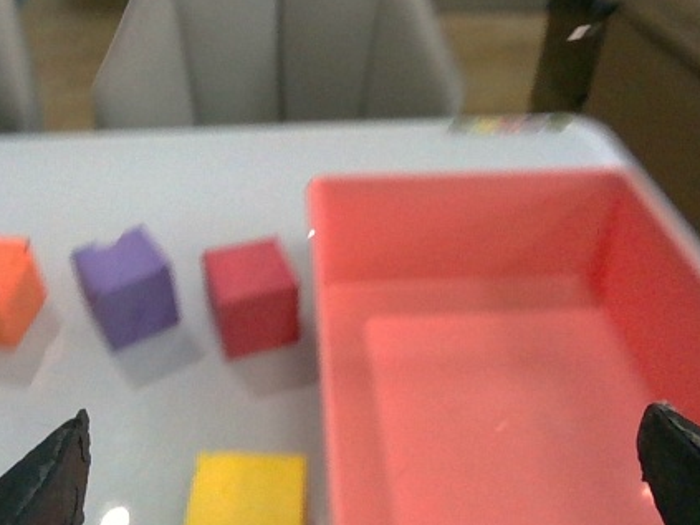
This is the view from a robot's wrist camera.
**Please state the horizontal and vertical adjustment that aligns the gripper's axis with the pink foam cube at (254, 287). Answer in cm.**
Left 2.9 centimetres, down 17.0 centimetres

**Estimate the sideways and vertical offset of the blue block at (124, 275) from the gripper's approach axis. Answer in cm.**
Left 12.4 centimetres, down 16.9 centimetres

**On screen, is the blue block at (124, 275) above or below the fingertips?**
Above

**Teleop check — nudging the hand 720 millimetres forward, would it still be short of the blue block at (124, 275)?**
No

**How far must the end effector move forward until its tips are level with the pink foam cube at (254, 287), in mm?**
328 millimetres

